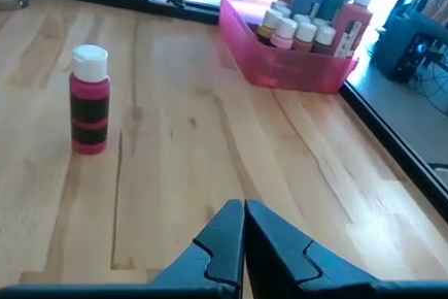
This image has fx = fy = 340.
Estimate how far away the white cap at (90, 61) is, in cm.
28.5
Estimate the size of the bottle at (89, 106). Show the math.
True size: about 10.2 cm
Edges: (89, 44), (89, 154)
Apparent size = 154 - 44 = 110 px
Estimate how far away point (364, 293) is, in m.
0.038
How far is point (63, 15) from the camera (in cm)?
56.5
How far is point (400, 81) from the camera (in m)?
3.331
